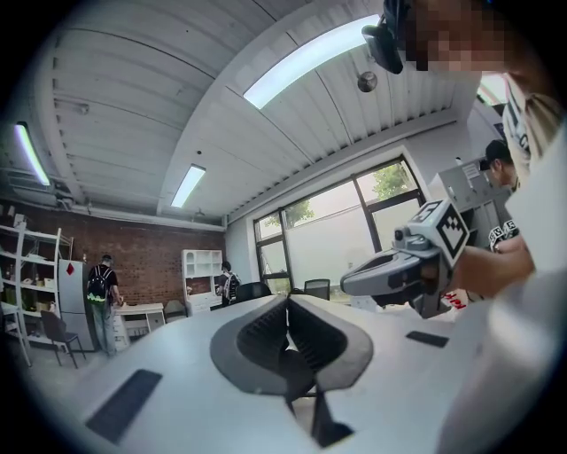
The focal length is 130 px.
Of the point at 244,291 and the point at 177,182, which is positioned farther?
the point at 177,182

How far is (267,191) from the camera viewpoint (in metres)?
2.822

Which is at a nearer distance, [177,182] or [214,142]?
[214,142]

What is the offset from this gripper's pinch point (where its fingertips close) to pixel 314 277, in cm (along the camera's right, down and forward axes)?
(56.7, 95.0, 236.3)

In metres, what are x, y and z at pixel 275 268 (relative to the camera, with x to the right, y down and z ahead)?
(-0.203, 0.978, 3.043)

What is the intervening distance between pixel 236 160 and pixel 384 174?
242.6 centimetres

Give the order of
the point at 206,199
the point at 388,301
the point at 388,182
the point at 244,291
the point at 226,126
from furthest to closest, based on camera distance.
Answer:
the point at 206,199 > the point at 388,182 > the point at 226,126 > the point at 244,291 > the point at 388,301

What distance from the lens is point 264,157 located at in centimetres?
191.3

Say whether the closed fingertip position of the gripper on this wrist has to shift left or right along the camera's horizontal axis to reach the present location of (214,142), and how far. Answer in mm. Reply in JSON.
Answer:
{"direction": "left", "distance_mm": 913}

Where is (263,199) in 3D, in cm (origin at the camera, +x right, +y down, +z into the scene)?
(-46.0, -60.5, 285.9)

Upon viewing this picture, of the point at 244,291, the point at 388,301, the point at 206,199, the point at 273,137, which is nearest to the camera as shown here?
the point at 388,301

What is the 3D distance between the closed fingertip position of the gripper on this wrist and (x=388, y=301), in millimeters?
164

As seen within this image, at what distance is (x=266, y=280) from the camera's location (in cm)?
314.4

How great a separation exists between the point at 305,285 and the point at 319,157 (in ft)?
7.252

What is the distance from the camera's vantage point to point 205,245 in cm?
335.1

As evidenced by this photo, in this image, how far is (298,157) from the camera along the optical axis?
202.5 centimetres

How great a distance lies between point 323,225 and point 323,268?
2.646ft

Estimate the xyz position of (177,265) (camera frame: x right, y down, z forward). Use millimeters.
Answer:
(-2559, 933, 2623)

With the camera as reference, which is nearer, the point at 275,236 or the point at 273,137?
the point at 273,137

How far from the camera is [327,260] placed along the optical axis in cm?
236.7

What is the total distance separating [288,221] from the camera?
2984 mm

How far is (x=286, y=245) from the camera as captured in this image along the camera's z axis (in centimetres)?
286.3

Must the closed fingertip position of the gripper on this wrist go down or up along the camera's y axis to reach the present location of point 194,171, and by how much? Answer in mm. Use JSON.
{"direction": "up", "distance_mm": 745}

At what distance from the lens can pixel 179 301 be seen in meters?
2.305

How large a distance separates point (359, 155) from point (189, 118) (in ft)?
7.789

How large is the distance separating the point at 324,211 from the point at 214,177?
2.111 metres

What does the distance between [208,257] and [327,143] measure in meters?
3.564
